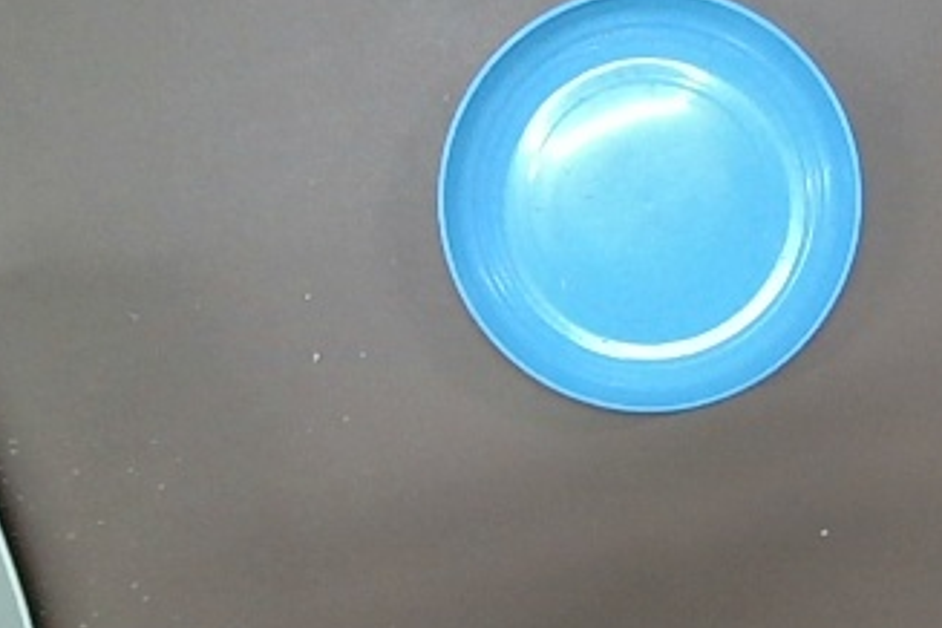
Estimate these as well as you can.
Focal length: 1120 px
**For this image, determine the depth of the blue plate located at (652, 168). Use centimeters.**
Estimated at 53.4 centimeters.

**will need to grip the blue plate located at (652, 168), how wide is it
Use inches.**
Probably around 7.7 inches.

